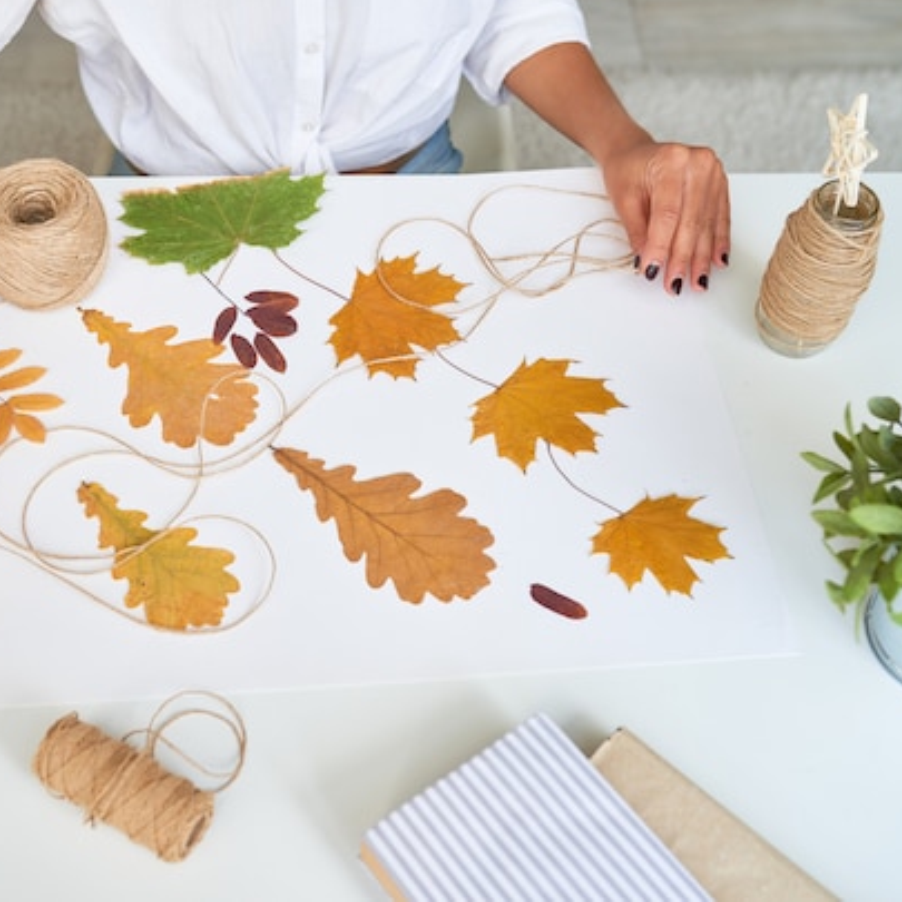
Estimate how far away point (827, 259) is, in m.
0.767
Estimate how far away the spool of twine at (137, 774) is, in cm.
65.2
